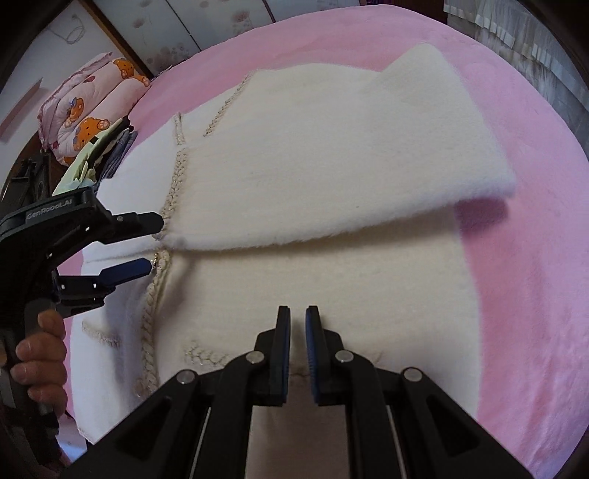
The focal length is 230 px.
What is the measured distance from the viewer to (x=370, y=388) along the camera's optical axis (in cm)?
6.2

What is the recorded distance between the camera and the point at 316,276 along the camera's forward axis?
15.4 centimetres

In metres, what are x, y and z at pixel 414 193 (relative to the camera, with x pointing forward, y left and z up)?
(0.124, -0.074, 0.037)

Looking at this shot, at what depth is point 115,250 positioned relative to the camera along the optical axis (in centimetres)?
24.0

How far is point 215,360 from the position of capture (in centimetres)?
15.1

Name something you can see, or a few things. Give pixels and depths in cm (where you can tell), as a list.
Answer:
- pink bed (533, 276)
- cream cardigan (331, 177): 15.9 cm
- pink quilt (81, 114)

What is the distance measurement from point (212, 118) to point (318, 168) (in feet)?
0.78

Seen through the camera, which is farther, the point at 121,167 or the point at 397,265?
the point at 121,167

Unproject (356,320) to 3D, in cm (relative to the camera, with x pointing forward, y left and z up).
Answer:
(13.4, -3.8, -4.3)

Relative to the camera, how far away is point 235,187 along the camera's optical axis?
7.59 inches

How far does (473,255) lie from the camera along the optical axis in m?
0.12

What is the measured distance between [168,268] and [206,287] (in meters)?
0.06

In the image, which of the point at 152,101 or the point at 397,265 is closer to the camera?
the point at 397,265

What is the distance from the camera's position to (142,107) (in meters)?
0.68

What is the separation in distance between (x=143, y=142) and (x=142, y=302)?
0.39 m

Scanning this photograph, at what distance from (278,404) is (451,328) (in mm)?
114

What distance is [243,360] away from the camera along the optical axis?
7.8 cm

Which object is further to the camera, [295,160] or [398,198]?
[295,160]
